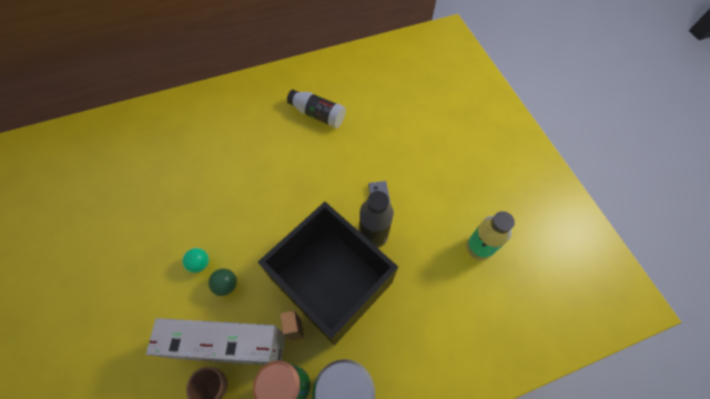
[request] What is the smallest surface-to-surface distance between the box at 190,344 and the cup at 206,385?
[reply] 8 millimetres
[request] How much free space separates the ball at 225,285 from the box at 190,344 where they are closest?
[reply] 47 millimetres
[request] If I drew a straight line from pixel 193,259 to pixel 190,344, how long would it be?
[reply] 144 millimetres
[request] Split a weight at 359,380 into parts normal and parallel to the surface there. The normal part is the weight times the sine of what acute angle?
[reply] 90 deg
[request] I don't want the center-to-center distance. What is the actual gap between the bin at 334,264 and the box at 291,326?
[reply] 8 millimetres
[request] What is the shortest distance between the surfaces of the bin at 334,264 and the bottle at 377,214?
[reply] 15 millimetres
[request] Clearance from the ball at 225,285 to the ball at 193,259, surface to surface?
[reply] 19 millimetres
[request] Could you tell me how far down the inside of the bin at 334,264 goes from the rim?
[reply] 86 millimetres
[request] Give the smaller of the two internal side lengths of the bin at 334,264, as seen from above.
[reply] 117 millimetres
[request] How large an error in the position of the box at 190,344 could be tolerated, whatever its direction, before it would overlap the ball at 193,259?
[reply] 81 millimetres
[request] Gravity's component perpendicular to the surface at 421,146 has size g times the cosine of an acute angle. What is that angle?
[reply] 0 deg
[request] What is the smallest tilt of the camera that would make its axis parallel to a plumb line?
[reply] 26 deg
